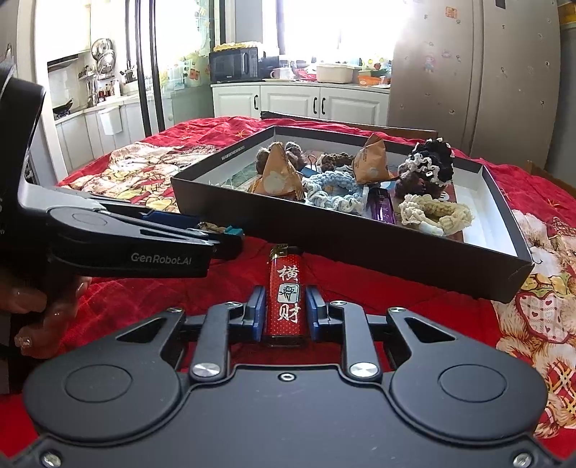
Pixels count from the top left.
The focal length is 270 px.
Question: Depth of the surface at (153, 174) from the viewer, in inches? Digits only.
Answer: 13.9

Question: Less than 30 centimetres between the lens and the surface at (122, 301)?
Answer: yes

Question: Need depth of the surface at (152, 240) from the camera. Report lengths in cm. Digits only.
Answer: 10.9

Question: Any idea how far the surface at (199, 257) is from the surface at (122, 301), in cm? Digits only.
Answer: 8.7

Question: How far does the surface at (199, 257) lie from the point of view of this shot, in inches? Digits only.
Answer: 5.3

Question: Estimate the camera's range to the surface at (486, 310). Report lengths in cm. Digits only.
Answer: 14.5

